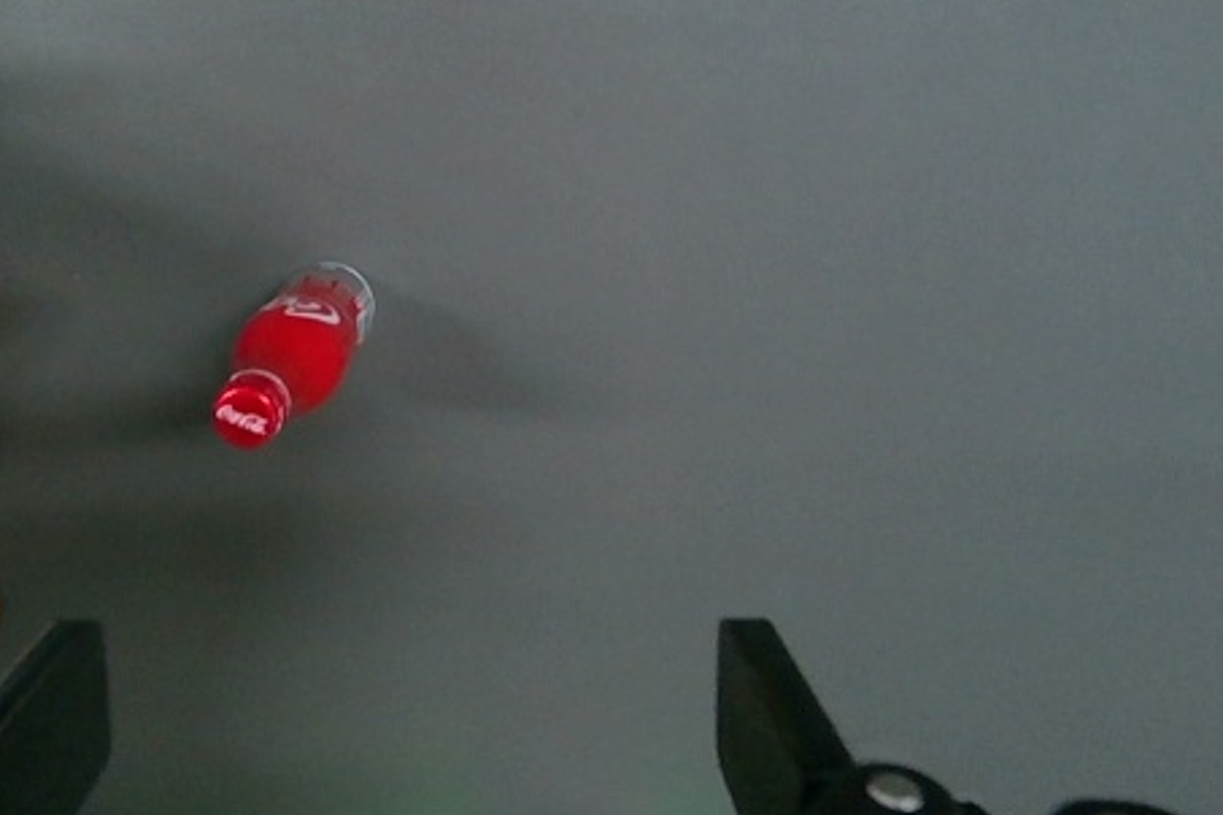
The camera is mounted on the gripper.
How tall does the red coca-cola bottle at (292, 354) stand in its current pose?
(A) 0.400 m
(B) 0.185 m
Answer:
B
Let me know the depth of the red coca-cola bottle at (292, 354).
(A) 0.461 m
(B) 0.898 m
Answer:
A
